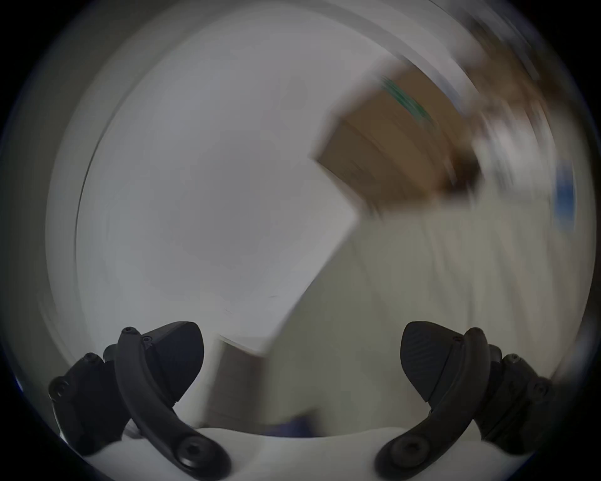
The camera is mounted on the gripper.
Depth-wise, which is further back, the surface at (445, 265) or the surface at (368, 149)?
the surface at (368, 149)
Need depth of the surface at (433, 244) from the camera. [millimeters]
around 408 mm
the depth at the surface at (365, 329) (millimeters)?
around 489 mm
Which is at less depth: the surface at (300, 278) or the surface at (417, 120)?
the surface at (417, 120)
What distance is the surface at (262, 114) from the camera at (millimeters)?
around 956 mm
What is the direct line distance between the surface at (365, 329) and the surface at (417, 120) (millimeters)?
around 733 mm
